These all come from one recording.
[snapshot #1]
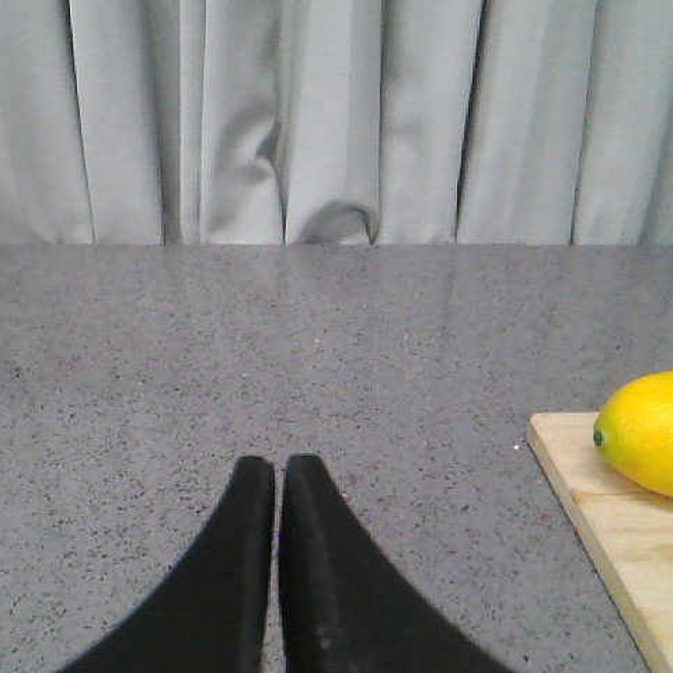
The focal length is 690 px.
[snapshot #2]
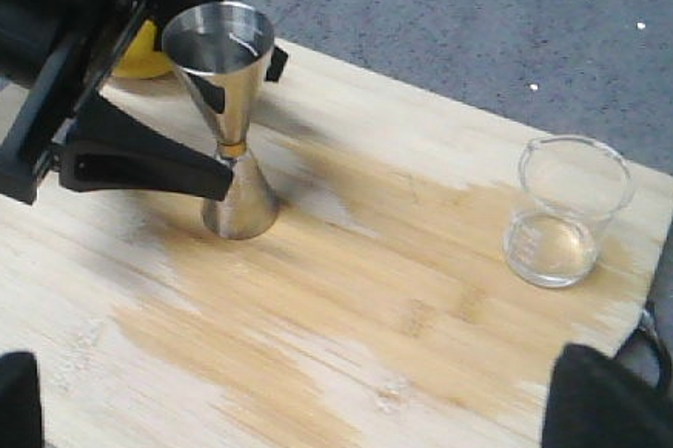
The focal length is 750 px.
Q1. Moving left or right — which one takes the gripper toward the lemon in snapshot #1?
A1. Right.

